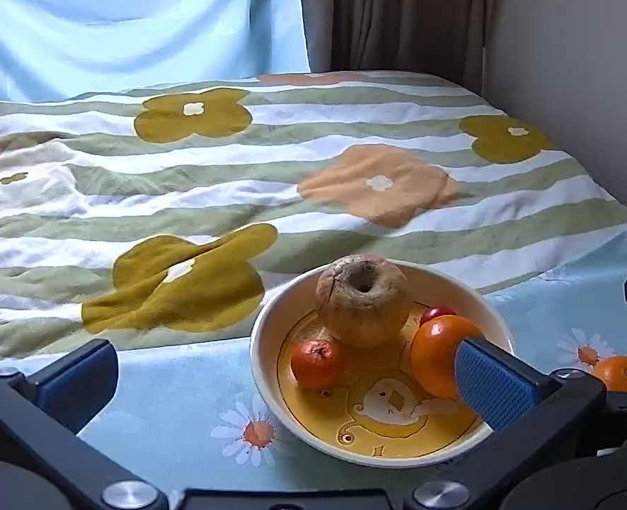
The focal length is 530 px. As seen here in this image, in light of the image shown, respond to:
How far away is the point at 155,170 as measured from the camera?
0.959 metres

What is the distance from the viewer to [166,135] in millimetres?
1056

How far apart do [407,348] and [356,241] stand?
40.7cm

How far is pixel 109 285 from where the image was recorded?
73.9cm

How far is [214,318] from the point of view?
2.211ft

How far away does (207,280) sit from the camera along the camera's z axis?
0.708 meters

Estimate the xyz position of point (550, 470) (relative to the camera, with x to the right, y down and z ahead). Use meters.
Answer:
(0.035, 0.031, 0.066)

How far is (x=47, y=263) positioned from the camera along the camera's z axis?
756mm

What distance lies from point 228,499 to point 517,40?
1513 mm

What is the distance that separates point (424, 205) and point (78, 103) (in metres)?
0.835

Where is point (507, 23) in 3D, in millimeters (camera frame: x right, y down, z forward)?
(565, -650, 1334)

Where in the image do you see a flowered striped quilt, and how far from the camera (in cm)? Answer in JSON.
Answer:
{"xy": [125, 186], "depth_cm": 91.9}

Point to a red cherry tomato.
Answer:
(435, 313)

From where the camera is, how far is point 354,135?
1085mm

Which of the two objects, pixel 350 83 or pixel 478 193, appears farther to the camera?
pixel 350 83

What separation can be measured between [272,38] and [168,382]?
140.1 cm

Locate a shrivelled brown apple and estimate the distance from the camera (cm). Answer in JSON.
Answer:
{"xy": [364, 299], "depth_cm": 37.4}

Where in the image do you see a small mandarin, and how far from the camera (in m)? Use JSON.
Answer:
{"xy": [314, 361], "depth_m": 0.366}

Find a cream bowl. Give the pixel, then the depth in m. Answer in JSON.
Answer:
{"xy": [267, 335], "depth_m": 0.393}

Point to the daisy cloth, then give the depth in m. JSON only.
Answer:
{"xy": [182, 392], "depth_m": 0.377}

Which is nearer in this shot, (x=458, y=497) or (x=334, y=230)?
(x=458, y=497)

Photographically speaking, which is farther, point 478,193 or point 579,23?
point 579,23

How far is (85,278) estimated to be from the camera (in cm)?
73.6
